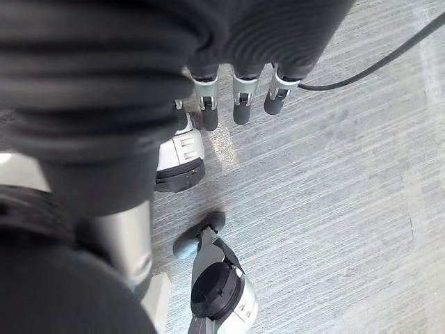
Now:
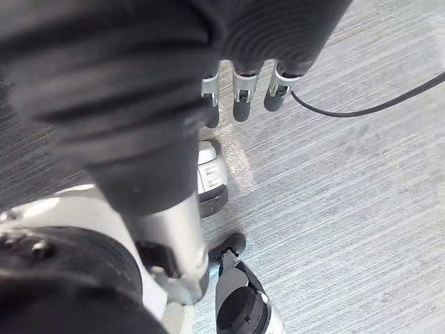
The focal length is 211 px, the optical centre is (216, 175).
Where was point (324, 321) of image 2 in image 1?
[293, 293]
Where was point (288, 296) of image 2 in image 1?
[262, 271]
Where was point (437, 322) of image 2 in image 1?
[393, 296]
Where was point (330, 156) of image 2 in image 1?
[311, 138]
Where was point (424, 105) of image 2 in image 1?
[400, 95]
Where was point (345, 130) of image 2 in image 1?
[327, 114]
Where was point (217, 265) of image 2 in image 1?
[196, 242]
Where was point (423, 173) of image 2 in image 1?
[392, 160]
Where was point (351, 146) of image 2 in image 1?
[331, 130]
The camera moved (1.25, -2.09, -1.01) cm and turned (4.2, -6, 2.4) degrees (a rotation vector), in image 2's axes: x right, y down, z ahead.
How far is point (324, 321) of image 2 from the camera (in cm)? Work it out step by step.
In image 1: (293, 293)
Lens distortion: small
With the camera's turn undone = (293, 293) rotated by (-4.2, 6, -2.4) degrees = (329, 316)
Shift in x = 329 - 324 = 5 px, too small to triangulate
Depth: about 69.0 cm
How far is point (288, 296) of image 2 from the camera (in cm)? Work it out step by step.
In image 1: (262, 271)
Lens distortion: small
With the camera's turn undone = (262, 271) rotated by (-4.2, 6, -2.4) degrees = (293, 291)
Shift in x = 293 - 288 = 5 px, too small to triangulate
Depth: about 67.6 cm
